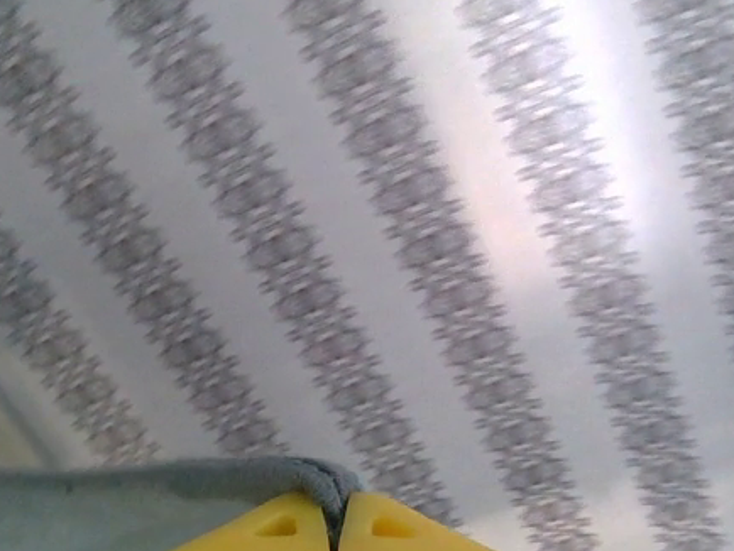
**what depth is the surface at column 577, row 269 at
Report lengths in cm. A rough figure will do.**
About 65 centimetres.

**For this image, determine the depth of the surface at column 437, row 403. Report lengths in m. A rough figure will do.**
About 0.71 metres.

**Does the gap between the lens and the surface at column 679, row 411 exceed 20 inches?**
Yes.

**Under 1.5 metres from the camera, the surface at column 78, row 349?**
Yes.

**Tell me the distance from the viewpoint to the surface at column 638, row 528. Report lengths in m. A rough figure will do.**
About 0.78 metres.

